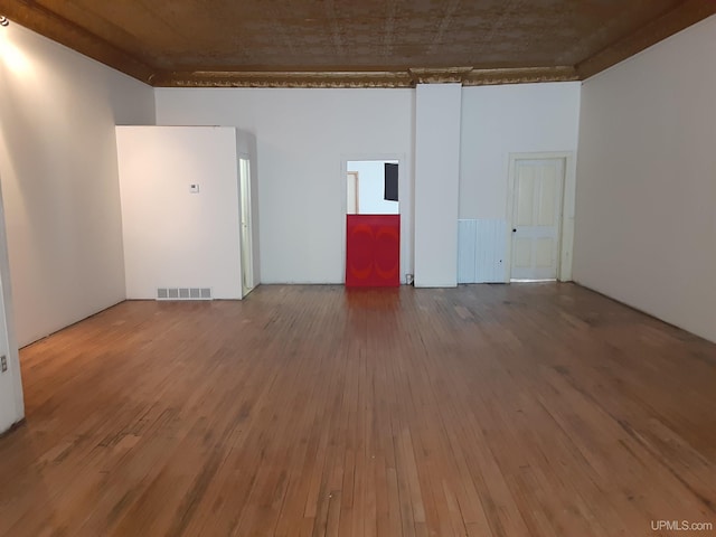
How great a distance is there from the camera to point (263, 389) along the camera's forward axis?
391cm

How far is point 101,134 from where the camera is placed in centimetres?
631

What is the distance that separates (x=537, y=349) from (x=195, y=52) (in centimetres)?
571

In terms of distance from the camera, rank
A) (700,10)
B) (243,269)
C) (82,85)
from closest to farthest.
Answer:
(700,10), (82,85), (243,269)

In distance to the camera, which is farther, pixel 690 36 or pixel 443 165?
pixel 443 165

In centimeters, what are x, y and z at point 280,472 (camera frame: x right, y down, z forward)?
(-43, 113, 276)

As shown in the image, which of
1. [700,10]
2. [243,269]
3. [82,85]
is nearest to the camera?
[700,10]

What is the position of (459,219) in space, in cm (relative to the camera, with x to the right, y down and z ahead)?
(165, -79, 818)

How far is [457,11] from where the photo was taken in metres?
5.28

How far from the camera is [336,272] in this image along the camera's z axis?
829 cm

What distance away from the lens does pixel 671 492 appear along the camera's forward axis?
8.36 feet

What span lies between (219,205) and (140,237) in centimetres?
120

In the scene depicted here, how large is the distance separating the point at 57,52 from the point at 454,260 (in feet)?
19.2

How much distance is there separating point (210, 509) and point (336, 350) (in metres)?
2.51

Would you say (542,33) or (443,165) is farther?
(443,165)

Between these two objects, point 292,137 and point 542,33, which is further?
point 292,137

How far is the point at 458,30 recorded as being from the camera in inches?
232

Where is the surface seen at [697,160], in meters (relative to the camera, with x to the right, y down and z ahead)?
(3.51, -1.12, 5.18)

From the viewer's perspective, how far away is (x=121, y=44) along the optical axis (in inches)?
247

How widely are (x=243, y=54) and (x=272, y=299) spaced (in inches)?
134

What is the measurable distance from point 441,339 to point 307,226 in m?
3.69

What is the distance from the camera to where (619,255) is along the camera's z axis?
266 inches

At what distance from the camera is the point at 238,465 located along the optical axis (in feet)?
9.28
